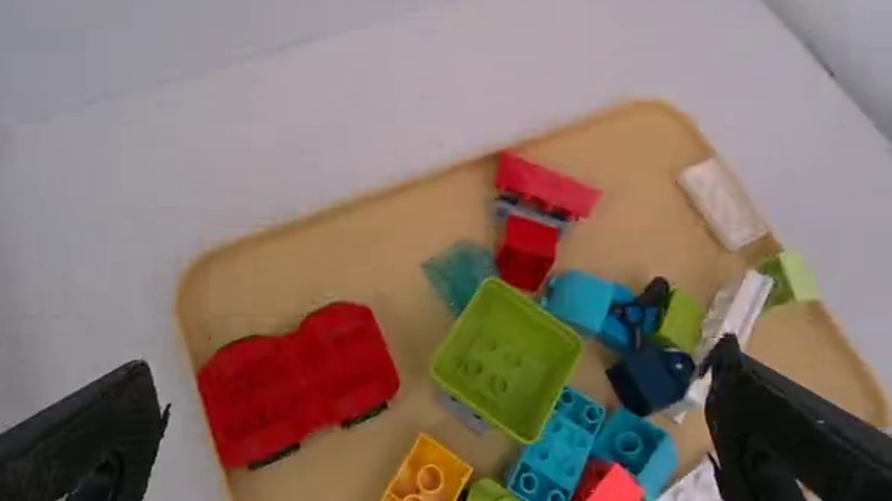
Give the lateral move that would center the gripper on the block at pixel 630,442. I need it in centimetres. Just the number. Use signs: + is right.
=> +10.8
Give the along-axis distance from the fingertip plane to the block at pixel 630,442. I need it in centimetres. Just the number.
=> 14.8
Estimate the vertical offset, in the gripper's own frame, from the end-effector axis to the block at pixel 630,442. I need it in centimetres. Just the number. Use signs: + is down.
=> +19.5
